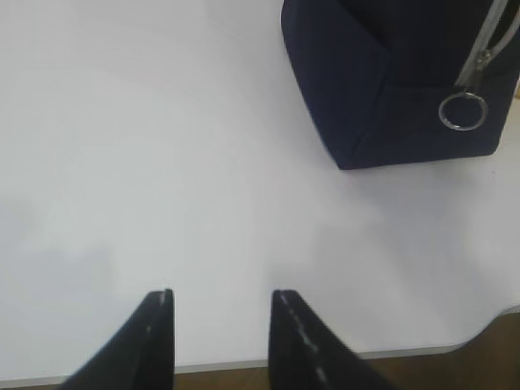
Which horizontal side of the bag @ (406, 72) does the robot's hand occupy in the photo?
left

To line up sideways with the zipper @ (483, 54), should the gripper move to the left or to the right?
right

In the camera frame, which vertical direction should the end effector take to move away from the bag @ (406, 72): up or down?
down

